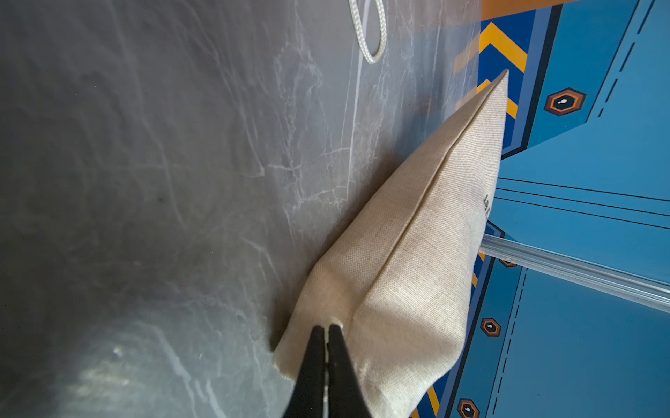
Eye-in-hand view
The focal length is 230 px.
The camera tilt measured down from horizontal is 36 degrees.
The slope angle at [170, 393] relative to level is 0 degrees.
